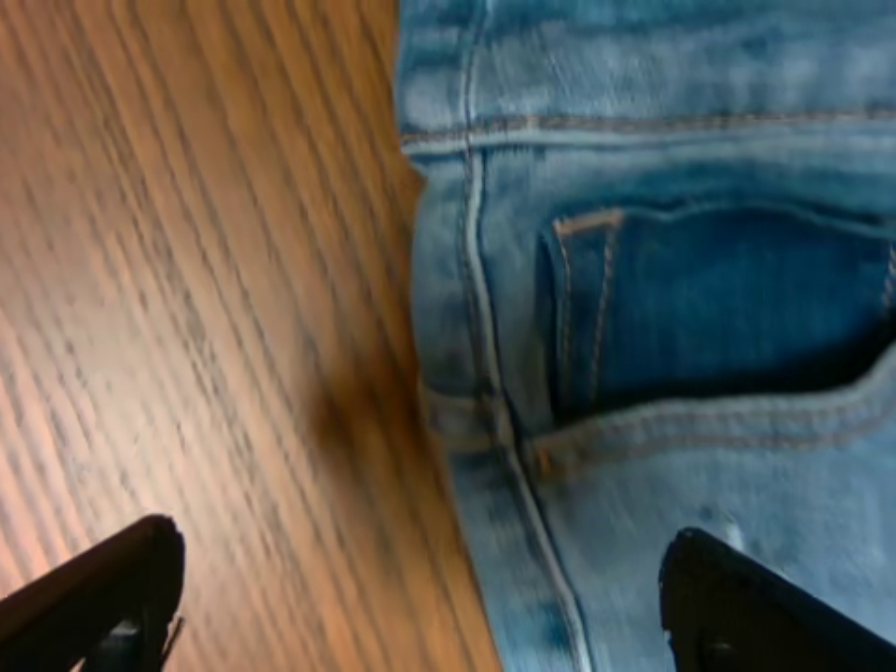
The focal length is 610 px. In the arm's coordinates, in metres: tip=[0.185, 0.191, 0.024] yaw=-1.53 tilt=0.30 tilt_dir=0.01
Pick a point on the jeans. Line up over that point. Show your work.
Jeans: at (717, 262)
Spot straight below the gripper: (421, 471)
Gap right in the image ~ 0.057 m
Gap up in the image ~ 0.045 m
Image right, in the arm's axes = (cos(yaw), sin(yaw)) = (cos(-1.53), sin(-1.53)) = (0.041, -0.999)
Image up, in the arm's axes = (-sin(yaw), cos(yaw)) = (0.999, 0.041)
Move = gap right * image right + gap up * image up = 0.057 * (0.041, -0.999) + 0.045 * (0.999, 0.041) = (0.047, -0.055) m
New position = tip + move = (0.185, 0.191) + (0.047, -0.055) = (0.232, 0.136) m
Length of the move = sqrt(0.047**2 + (-0.055)**2) = 0.072 m
Lined up before the move (within 0.02 m)? 0.072 >= 0.02, so no
